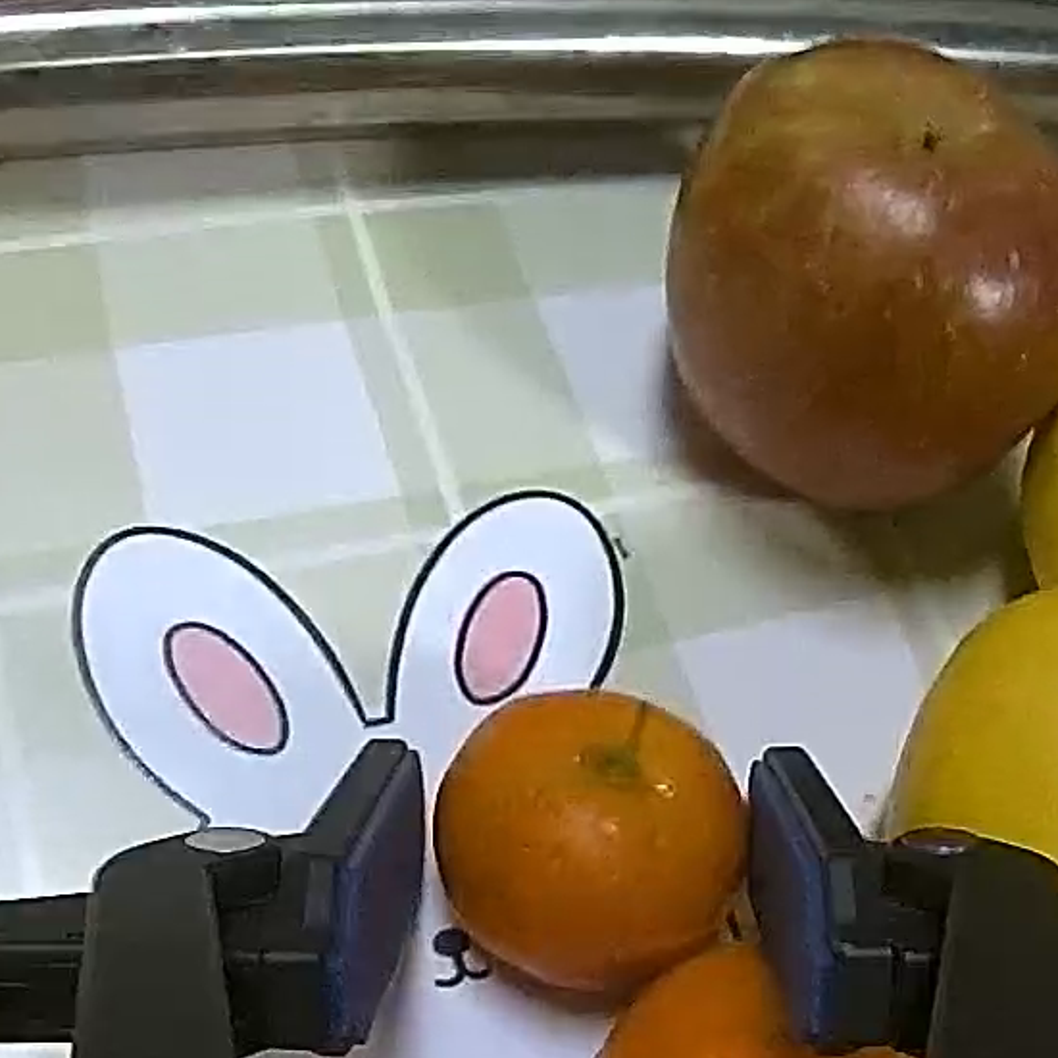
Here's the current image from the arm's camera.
Question: Want the red apple farther from the image centre? Push it from which side, left or right?
Answer: Left.

Question: If a cursor that belongs on the small orange mandarin located at column 591, row 837 sat on the red apple instead, which way would it be off, left or right?
Answer: Right.

Question: Were the photo printed and hung upside down on a wall, which of the red apple or the small orange mandarin located at column 591, row 837 would be seen nearer the ceiling?
Answer: The small orange mandarin.

